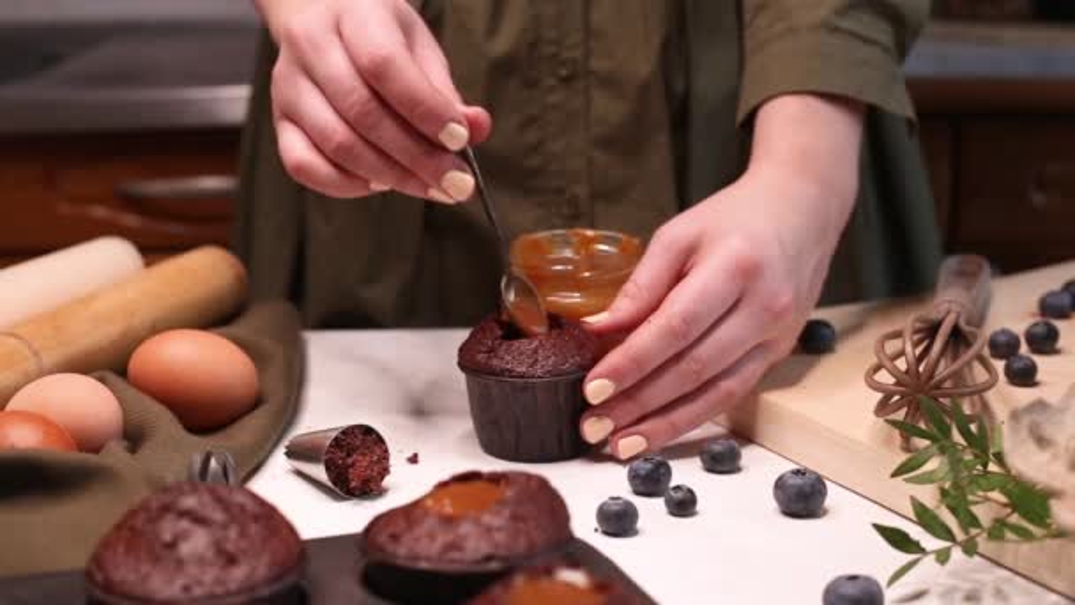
Prompt: The chocolate muffin @ (472, 524) and the metal spoon: which one is nearer to the camera?
[a] the chocolate muffin [b] the metal spoon
Response: [a] the chocolate muffin

Prompt: Not the length, the width: how wide is the chocolate cupcake @ (527, 388)?
[a] 0.087 meters [b] 0.060 meters
Response: [b] 0.060 meters

Prompt: What's the range from the camera to the green leafy sprig?
[a] 2.598 meters [b] 0.522 meters [c] 1.522 meters [d] 0.892 meters
Response: [d] 0.892 meters

Prompt: Determine whether the green leafy sprig is wider than 0.13 meters.
[a] No [b] Yes
Response: [a] No

